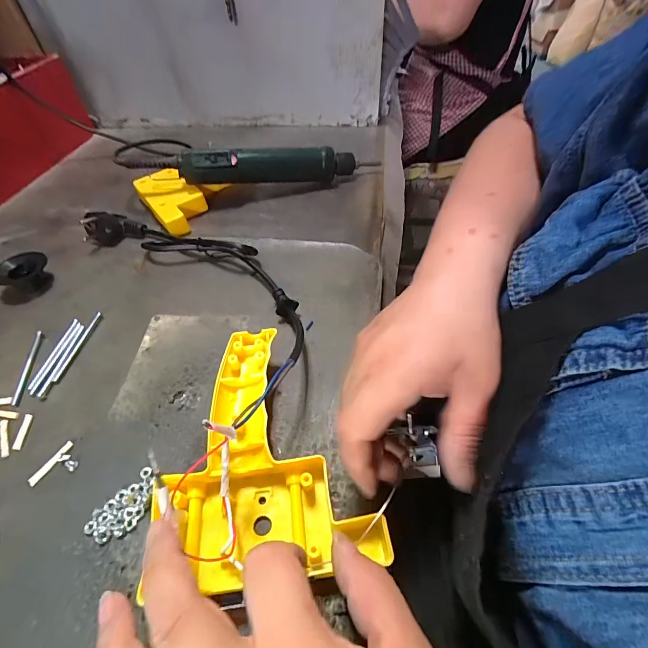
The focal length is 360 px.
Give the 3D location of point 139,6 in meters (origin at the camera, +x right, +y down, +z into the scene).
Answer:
(-0.265, -0.455, 0.519)

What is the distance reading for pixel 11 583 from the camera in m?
0.200

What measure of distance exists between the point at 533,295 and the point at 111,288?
1.216 ft

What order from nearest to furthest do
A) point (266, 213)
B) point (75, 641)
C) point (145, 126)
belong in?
point (75, 641)
point (266, 213)
point (145, 126)

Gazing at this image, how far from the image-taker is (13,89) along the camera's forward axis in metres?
0.494

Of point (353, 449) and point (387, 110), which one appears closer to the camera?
point (353, 449)

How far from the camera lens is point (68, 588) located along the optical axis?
198 mm

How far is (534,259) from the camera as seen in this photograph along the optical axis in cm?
19.9

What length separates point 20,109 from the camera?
51.7 cm

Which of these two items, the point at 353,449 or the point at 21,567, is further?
the point at 21,567

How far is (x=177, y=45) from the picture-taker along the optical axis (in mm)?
588

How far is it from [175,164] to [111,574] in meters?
0.394

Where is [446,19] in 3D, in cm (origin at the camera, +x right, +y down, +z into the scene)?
(35.1, -87.4, 103.9)

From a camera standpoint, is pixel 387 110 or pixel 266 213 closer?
pixel 266 213

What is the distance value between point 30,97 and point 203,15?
270 millimetres

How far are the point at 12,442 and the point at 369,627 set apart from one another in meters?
0.264

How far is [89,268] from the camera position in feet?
1.286

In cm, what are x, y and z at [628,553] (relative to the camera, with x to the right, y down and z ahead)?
(11.4, 8.6, 13.5)

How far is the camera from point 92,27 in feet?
1.813

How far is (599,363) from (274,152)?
0.416 meters

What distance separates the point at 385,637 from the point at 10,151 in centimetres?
76.0

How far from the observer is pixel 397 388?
0.178 m

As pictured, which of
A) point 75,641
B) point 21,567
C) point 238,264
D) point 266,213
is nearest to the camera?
point 75,641
